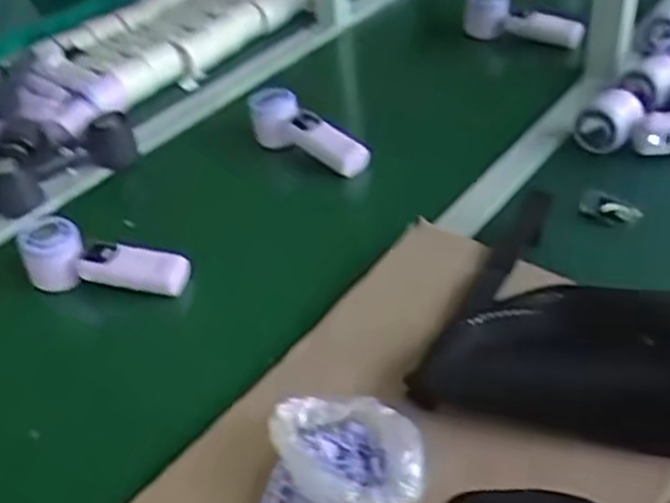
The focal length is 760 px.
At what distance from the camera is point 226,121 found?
0.918 m

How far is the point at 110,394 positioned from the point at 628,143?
633mm

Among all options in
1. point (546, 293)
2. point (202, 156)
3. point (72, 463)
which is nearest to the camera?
point (546, 293)

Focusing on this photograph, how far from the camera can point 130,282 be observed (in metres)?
0.722

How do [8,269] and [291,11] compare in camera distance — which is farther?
[291,11]

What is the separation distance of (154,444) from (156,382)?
0.259ft

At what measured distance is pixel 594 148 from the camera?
2.838ft

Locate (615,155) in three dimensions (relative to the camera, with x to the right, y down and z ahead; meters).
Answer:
(0.314, -0.107, 0.863)

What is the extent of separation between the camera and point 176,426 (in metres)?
0.828

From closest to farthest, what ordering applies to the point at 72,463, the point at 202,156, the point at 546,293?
the point at 546,293 < the point at 72,463 < the point at 202,156

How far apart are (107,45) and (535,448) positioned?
2.870 ft

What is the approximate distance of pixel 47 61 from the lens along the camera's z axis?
1.050m

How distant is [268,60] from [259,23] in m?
0.085

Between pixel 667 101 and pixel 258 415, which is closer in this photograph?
pixel 258 415

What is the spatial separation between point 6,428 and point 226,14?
63.7 centimetres

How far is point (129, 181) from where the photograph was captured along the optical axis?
101.5 cm

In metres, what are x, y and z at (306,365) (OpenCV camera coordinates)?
(-0.024, 0.094, 0.625)

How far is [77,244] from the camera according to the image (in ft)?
2.418

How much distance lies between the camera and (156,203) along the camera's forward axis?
103.4 cm

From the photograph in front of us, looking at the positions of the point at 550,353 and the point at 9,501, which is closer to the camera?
the point at 550,353

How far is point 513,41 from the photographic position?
111.8cm

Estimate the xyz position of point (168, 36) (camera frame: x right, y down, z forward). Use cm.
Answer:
(-23.5, -30.5, 106.2)

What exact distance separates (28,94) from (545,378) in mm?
777
